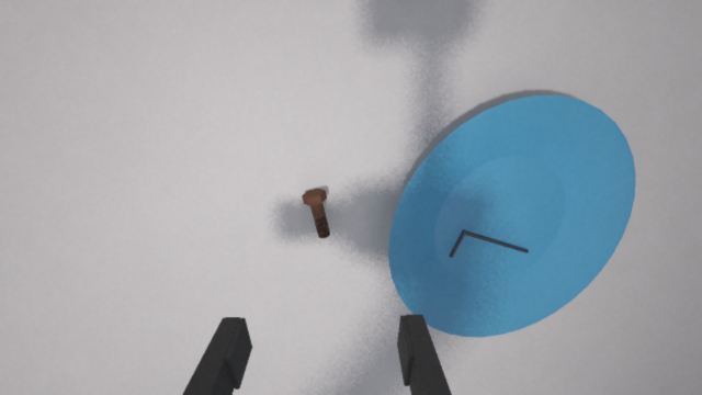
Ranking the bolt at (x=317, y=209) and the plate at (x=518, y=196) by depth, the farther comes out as the plate.
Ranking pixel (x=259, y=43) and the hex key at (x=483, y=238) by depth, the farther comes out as the hex key at (x=483, y=238).
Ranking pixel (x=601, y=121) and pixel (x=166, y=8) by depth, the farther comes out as pixel (x=601, y=121).
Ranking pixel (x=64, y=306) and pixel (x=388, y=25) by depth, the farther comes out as pixel (x=64, y=306).
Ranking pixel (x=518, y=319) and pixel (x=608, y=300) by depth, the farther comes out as pixel (x=608, y=300).
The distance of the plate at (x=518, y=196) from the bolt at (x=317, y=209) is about 0.172 m.
